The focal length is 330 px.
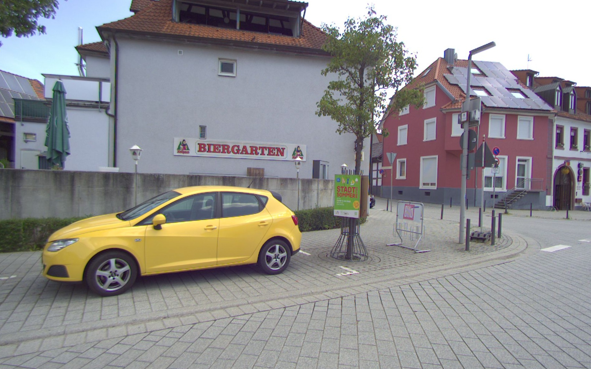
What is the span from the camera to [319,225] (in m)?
11.0

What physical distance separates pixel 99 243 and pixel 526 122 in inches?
1273

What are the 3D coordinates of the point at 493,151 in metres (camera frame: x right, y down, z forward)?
(13.60, -2.16, 22.73)

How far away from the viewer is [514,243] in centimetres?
911

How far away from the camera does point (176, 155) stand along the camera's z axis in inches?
572

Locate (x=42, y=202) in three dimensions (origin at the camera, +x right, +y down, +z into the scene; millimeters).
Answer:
(-5817, 409, 7489)

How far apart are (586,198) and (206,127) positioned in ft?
116

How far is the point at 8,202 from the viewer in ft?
23.5

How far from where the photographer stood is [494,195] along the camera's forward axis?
27.0 meters

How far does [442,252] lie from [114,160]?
13.1 m

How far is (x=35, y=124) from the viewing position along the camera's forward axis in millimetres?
18042

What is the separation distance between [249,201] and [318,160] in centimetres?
783

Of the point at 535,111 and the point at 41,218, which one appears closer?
the point at 41,218

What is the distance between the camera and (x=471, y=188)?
26.6 meters

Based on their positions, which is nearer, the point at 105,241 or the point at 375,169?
the point at 105,241

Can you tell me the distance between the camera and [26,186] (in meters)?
7.33

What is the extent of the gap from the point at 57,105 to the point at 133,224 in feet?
24.1

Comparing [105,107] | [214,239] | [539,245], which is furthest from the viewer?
[105,107]

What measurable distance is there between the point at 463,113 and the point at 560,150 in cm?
2698

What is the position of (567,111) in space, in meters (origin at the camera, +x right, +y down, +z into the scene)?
(23.61, -6.08, 28.93)

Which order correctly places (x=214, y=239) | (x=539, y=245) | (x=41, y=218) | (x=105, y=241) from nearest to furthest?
1. (x=105, y=241)
2. (x=214, y=239)
3. (x=41, y=218)
4. (x=539, y=245)

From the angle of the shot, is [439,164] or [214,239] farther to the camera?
[439,164]

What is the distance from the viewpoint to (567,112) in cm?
2923
